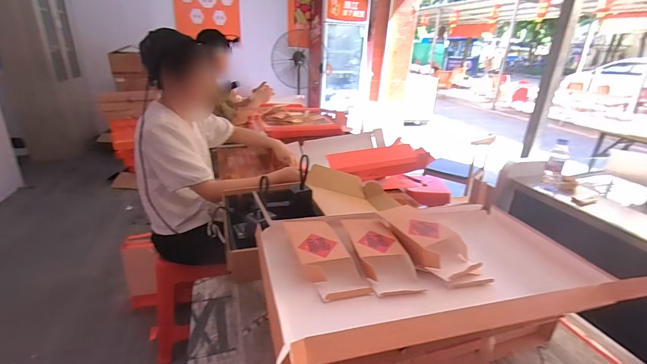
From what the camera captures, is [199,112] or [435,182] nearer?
[199,112]

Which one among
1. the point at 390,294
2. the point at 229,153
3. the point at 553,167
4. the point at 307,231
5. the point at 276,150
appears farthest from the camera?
the point at 229,153

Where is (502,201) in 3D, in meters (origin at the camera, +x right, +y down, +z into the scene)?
(0.717, 0.079, 1.318)

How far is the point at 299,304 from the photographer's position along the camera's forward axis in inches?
19.34

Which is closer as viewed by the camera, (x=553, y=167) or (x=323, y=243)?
(x=323, y=243)

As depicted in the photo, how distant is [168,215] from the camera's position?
123.3 centimetres

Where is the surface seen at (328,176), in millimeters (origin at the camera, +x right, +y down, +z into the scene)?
(19, -21, 1194)

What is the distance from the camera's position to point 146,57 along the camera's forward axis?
1.101 m

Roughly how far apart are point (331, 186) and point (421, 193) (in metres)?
1.110

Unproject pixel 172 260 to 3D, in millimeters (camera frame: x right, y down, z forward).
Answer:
(-629, 328, 1364)

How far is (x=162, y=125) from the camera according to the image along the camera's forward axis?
1.059 metres

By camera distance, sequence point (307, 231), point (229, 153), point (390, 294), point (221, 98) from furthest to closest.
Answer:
point (221, 98) > point (229, 153) > point (307, 231) > point (390, 294)

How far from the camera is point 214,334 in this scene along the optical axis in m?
0.617

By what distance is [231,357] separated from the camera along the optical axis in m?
0.570

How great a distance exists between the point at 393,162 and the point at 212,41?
4.809 feet

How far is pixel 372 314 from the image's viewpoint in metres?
0.491

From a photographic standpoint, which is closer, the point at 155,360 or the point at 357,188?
the point at 357,188

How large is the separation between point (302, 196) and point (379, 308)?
0.473 metres

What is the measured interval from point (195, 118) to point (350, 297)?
980 millimetres

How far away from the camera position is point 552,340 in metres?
0.649

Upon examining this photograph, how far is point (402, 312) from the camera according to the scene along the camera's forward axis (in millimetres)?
495

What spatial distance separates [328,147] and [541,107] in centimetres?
167.7

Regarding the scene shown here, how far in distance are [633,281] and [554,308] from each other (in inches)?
5.08
